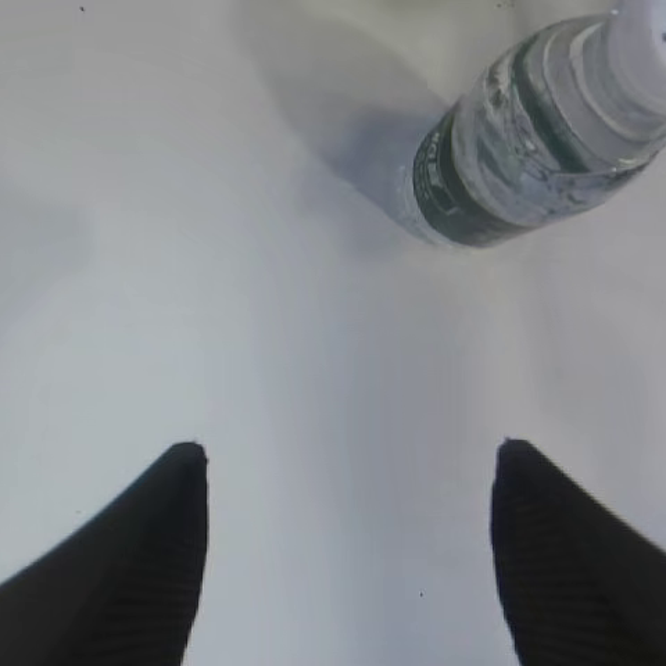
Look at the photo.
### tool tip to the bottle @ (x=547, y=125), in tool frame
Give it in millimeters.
56 mm right, 52 mm up, 98 mm forward

